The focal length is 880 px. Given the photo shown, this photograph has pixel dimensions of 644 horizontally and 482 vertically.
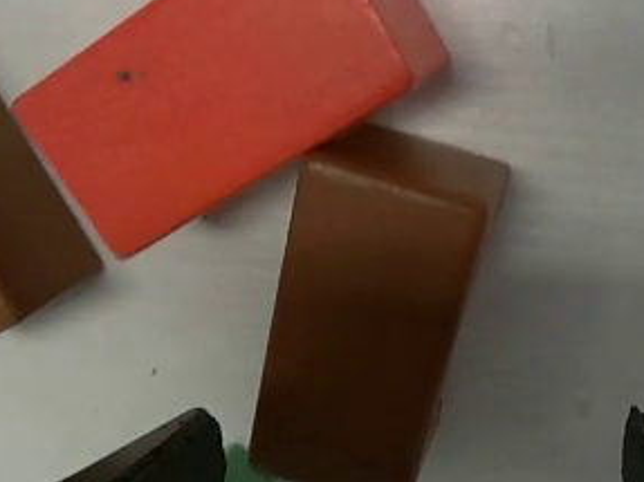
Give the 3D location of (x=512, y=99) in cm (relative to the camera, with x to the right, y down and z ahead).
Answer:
(3.3, -2.4, 15.1)

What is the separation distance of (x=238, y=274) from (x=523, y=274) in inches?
2.19

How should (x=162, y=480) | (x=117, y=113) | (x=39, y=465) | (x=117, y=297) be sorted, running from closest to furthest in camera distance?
(x=162, y=480) → (x=117, y=113) → (x=117, y=297) → (x=39, y=465)

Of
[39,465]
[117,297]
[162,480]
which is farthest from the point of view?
[39,465]

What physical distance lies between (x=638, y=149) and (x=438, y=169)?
3.6 cm

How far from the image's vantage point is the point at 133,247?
0.147 meters

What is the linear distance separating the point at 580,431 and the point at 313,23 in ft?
0.302

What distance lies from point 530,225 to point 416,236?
3.3 centimetres

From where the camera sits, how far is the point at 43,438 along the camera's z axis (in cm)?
20.3

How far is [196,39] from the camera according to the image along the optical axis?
0.442 ft

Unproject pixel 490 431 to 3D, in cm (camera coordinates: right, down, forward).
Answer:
(3.3, 3.8, 17.1)

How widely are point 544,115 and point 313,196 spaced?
4.4 centimetres

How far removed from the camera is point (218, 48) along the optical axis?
5.28 inches

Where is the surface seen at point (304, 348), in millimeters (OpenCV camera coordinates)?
(-3, 18, 144)

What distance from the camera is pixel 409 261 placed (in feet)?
0.439

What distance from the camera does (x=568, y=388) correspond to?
16.3 centimetres

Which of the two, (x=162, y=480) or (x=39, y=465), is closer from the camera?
(x=162, y=480)

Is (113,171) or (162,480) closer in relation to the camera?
(162,480)

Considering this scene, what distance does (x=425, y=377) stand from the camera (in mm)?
139

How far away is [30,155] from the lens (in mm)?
178

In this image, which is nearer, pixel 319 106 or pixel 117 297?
pixel 319 106

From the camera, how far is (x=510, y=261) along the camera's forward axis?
159 millimetres

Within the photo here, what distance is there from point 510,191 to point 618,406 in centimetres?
4.7
